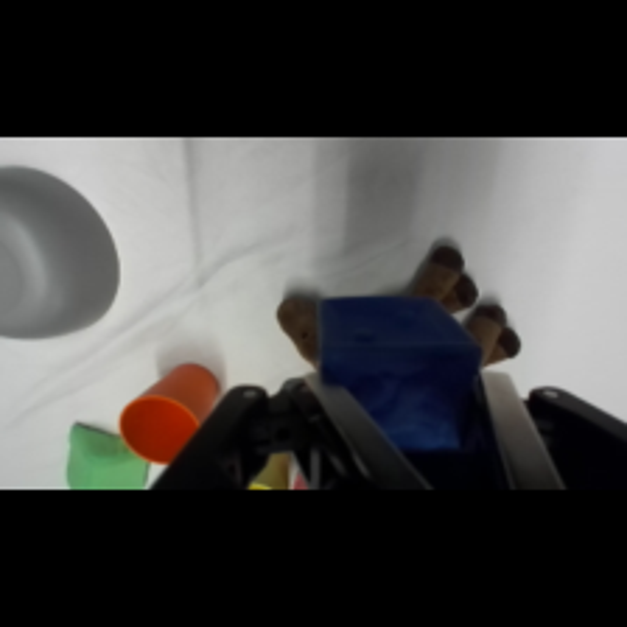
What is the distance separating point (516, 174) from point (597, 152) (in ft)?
0.221

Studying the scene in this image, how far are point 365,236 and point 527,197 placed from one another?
150mm

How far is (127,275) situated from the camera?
35.4 centimetres

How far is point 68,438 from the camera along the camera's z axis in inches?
16.69

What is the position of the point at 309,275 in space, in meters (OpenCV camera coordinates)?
(-0.006, -0.043, 0.344)

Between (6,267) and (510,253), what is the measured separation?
459mm

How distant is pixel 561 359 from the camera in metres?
0.359

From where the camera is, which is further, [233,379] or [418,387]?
[233,379]

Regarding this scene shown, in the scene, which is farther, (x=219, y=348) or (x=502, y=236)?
(x=219, y=348)

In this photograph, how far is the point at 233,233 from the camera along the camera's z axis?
334 mm

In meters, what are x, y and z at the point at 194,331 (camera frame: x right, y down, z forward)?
(-0.132, 0.015, 0.371)

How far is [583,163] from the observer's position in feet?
0.976

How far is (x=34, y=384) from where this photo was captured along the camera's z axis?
40.6cm

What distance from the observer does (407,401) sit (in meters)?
0.115

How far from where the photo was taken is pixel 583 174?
30.0 cm

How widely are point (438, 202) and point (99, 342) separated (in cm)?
38.8

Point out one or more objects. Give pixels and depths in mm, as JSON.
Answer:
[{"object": "cube", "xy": [396, 368], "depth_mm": 112}]

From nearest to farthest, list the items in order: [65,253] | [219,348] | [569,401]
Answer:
[569,401] → [65,253] → [219,348]
